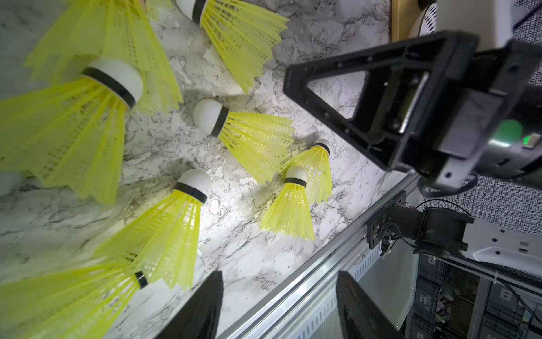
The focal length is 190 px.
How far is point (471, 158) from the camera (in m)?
0.09
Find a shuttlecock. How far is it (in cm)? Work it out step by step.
Position in the image: (286, 218)
Endpoints: (287, 234), (301, 167)
Size in the image = √((301 - 287)² + (234 - 167)²) = 68 px
Real size ≈ 7.3 cm
Depth = focal length · real size / size in the image = 190 · 7.3 / 68 = 20.4 cm
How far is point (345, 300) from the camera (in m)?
0.08
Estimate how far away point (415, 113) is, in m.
0.09
